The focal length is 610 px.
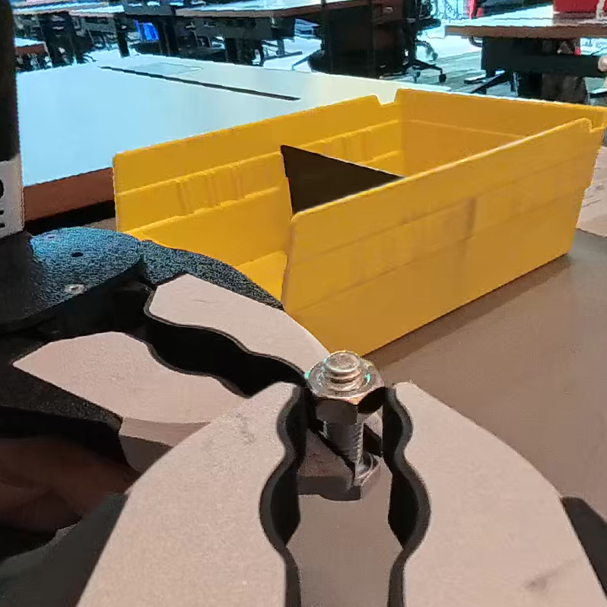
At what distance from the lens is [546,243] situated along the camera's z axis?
461 millimetres

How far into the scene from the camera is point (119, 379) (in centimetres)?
15.9

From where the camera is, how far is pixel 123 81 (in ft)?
4.351

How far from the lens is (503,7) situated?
4.365 m

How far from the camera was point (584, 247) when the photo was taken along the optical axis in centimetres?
50.0

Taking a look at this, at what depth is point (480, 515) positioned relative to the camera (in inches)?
3.33

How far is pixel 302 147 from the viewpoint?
54.5cm

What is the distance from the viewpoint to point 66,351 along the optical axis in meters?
0.171

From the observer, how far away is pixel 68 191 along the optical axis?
26.70 inches
